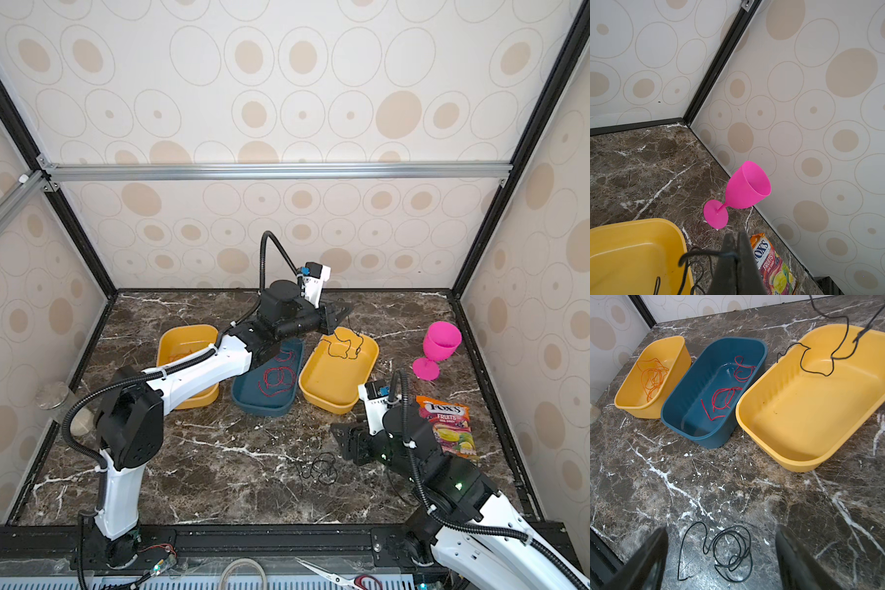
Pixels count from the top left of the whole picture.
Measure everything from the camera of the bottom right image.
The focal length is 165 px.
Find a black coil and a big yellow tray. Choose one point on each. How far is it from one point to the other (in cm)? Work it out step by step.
Black coil: pixel (730, 550), depth ≈ 25.1 cm
Big yellow tray: pixel (802, 463), depth ≈ 20.6 cm
Offset across the image ≈ 15.5 cm
Depth offset = 25.1 - 20.6 = 4.5 cm
Distance = √(offset across the image² + depth offset²) = √(15.5² + 4.5²) = 16.1 cm
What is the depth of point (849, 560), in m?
0.201
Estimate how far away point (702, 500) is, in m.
0.303
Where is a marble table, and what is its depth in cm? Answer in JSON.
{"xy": [638, 473], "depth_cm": 38.6}
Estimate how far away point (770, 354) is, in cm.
40.3
